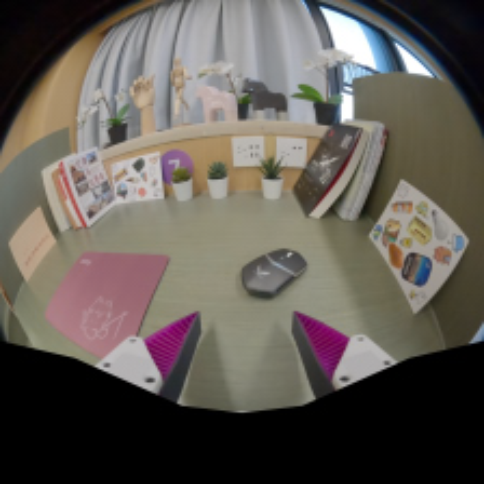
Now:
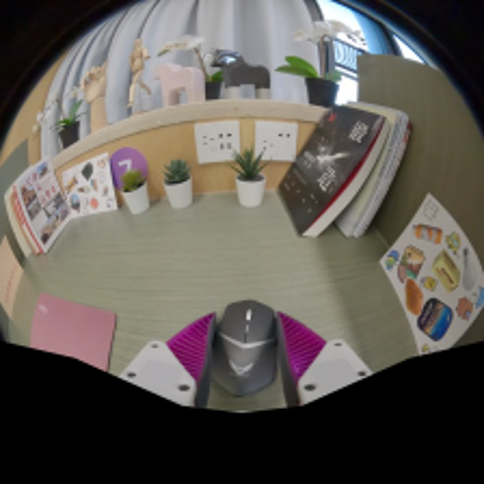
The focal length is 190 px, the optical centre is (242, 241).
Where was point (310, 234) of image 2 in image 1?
[314, 215]
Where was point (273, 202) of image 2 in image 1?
[289, 197]
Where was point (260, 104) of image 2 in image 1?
[279, 125]
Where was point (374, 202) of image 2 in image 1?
[362, 192]
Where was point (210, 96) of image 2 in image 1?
[241, 115]
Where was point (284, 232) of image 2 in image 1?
[295, 214]
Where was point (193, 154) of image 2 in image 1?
[230, 159]
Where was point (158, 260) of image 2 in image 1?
[204, 227]
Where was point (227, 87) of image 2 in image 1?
[255, 110]
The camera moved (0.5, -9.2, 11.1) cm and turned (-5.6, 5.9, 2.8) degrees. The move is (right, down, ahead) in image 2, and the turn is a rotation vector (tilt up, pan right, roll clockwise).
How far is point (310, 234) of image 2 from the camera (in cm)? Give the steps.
Same point in image 1: (314, 215)
Lens distortion: small
Corrected for the turn = (314, 215) rotated by (5.6, -5.9, -2.8) degrees = (292, 194)
Parallax in y = 194 − 234 = -40 px
Pixels from centre = 194 − 241 = -47 px
Depth = (focal length × move down − pixels from centre × move ahead) / parallax = (190 × (-9.2) − (-47) × 11.1) / (-40) = (-1748 − (-521.7)) / (-40) = -1226.3 / (-40) = 30.7 cm
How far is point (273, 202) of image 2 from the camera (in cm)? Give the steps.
Same point in image 1: (289, 197)
Lens distortion: small
Corrected for the turn = (289, 197) rotated by (5.6, -5.9, -2.8) degrees = (267, 176)
Parallax in y = 176 − 202 = -26 px
Pixels from centre = 176 − 241 = -65 px
Depth = (focal length × move down − pixels from centre × move ahead) / parallax = (190 × (-9.2) − (-65) × 11.1) / (-26) = (-1748 − (-721.5)) / (-26) = -1026.5 / (-26) = 39.5 cm
